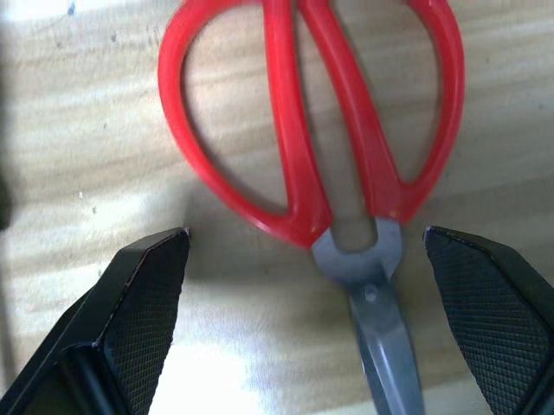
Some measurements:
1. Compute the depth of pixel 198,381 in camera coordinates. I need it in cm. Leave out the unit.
10.6
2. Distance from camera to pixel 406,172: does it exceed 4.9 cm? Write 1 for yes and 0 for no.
1
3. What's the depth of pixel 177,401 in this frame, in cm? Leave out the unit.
10.5
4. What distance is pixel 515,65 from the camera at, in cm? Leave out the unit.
10.9
